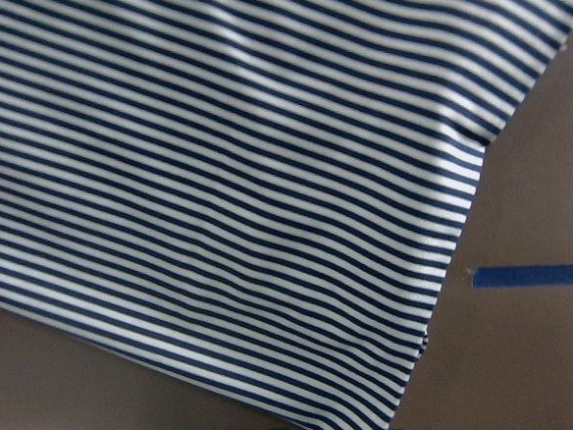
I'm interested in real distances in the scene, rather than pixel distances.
Query: What's the as-the-crow-flies distance from point <481, 275> to point <314, 323>?
Result: Point <481, 275> and point <314, 323> sit about 8.3 cm from each other.
Query: What depth does the camera see point <523, 290> at?
Result: Looking through the camera, point <523, 290> is about 21.5 cm away.
Query: Determine the distance from point <85, 197> to point <523, 290>.
Result: The estimated distance from point <523, 290> to point <85, 197> is 21.3 cm.
Query: Compute the norm of the vector from point <297, 400> to point <177, 63>.
Result: Point <177, 63> lies at a distance from point <297, 400> of about 17.0 cm.
Query: Give me the range from the camera to point <256, 288>.
Result: Point <256, 288> lies at roughly 22.2 cm from the camera.
Query: Report the depth value at point <481, 275>.
Result: Measured from the camera, point <481, 275> is 21.4 cm away.
Query: Could you estimate how far point <177, 63> is from the camera?
Result: The camera sees point <177, 63> at a depth of 20.0 cm.
